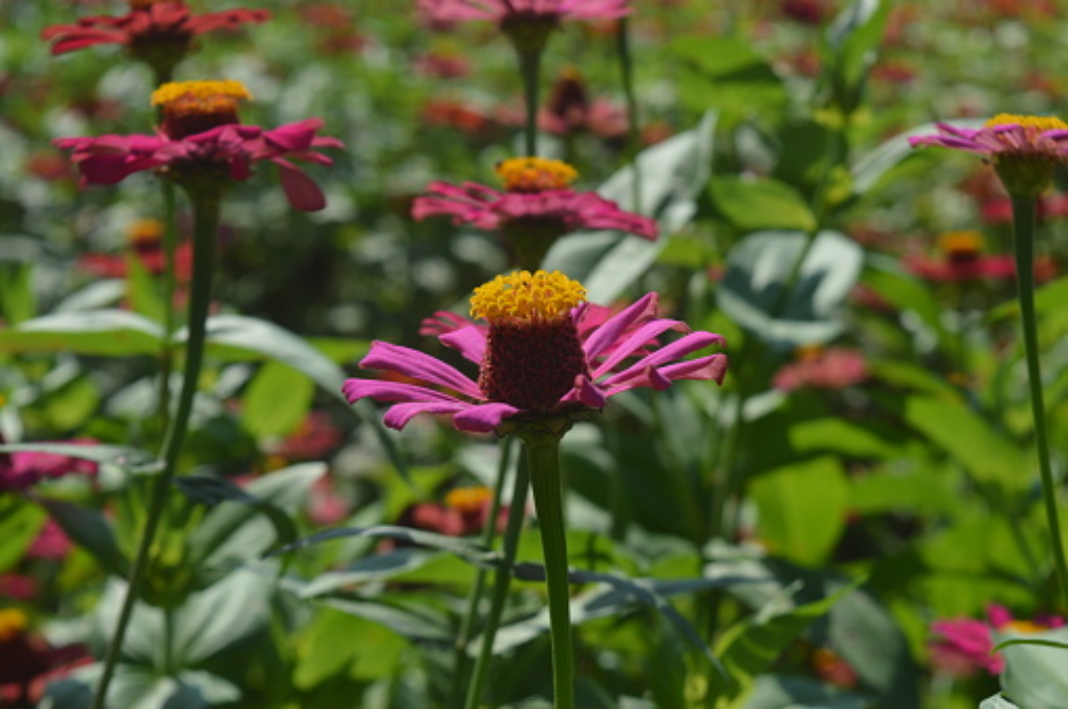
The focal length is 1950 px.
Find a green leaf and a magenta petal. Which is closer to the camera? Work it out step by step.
Green leaf: at (659, 200), depth ≈ 56.5 cm
Magenta petal: at (418, 368), depth ≈ 35.4 cm
Depths: 35.4 < 56.5
Closer to the camera: magenta petal
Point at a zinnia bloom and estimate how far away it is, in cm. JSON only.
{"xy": [534, 359], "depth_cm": 35.0}
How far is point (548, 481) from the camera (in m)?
0.340
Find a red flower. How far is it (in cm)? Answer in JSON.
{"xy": [206, 143], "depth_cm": 40.7}
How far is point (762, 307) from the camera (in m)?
0.563
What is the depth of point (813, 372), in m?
0.761
